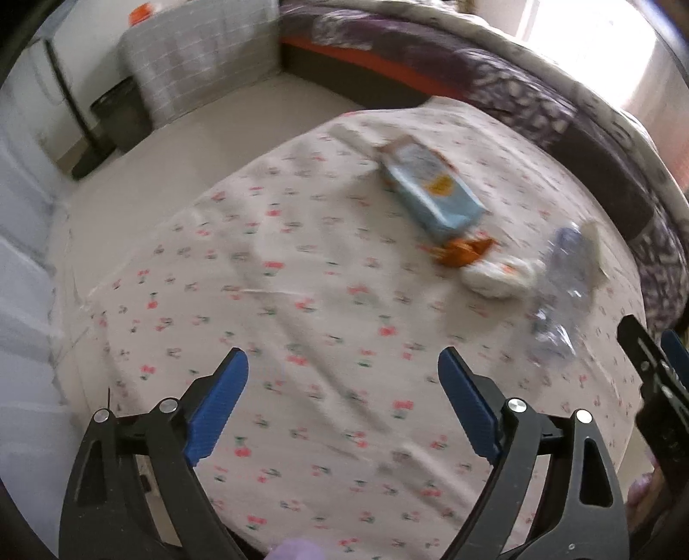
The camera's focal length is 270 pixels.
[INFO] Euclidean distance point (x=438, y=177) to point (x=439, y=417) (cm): 22.0
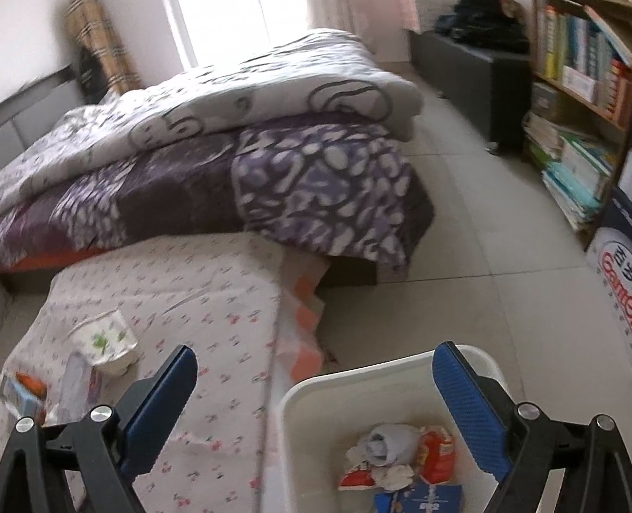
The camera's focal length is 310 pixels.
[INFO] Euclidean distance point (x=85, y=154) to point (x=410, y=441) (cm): 100.3
